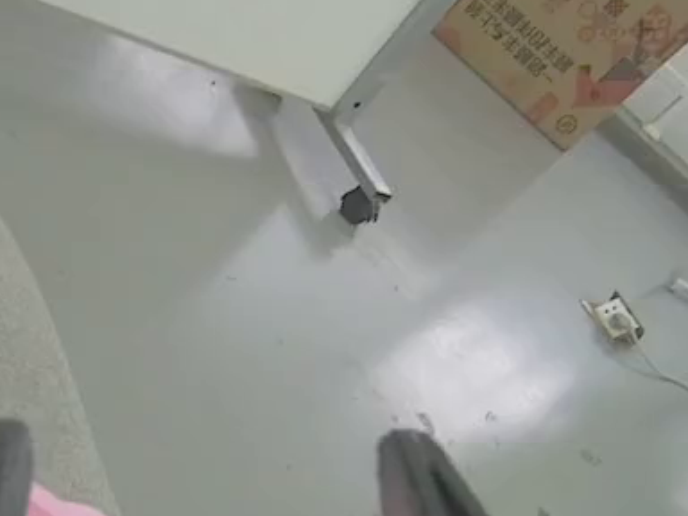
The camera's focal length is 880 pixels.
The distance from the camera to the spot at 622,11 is 2.28 m.
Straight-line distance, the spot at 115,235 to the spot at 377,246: 0.54 m.
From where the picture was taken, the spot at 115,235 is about 1.03 m away.
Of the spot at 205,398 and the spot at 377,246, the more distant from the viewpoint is the spot at 377,246.
